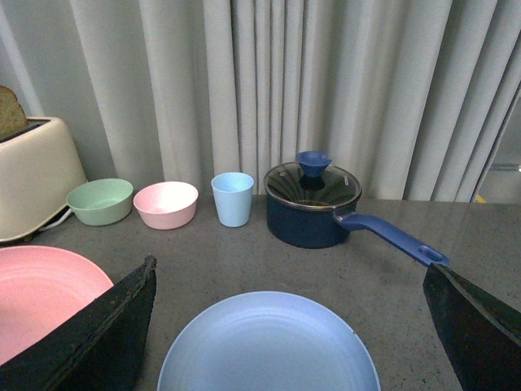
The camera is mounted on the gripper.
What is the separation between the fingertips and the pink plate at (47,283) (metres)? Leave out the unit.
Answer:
0.434
